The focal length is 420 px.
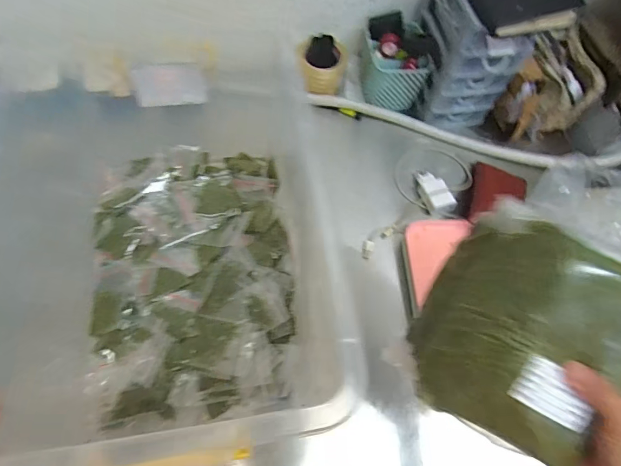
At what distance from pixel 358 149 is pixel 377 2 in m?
0.286

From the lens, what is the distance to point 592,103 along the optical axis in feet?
2.539

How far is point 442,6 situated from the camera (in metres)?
0.722

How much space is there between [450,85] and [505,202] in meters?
0.464

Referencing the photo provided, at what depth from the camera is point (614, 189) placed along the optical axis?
0.745m

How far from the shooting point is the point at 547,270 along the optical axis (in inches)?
12.87

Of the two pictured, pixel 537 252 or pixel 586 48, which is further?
pixel 586 48

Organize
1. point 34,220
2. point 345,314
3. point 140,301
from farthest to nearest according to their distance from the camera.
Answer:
point 345,314, point 34,220, point 140,301

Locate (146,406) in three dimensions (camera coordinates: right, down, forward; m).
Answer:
(-0.215, 0.227, 0.544)

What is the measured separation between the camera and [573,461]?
34.1 cm

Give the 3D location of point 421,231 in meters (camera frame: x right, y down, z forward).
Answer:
(0.192, -0.003, 0.724)

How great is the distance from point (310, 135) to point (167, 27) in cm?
36.9

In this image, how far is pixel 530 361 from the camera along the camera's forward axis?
0.333 m

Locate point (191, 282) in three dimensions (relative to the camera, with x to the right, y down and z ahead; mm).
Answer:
(-174, 73, 609)

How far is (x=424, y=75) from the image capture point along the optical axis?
0.777 meters

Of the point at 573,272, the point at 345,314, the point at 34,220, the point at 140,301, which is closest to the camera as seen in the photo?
the point at 573,272

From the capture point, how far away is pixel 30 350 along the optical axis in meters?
0.737

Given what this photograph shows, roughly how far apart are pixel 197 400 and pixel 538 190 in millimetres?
602

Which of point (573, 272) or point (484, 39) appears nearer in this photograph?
point (573, 272)

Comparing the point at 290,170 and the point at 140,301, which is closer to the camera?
the point at 140,301

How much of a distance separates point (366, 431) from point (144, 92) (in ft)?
2.654

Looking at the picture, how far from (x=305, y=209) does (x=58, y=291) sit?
54.6cm

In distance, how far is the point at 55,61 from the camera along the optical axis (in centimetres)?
79.7
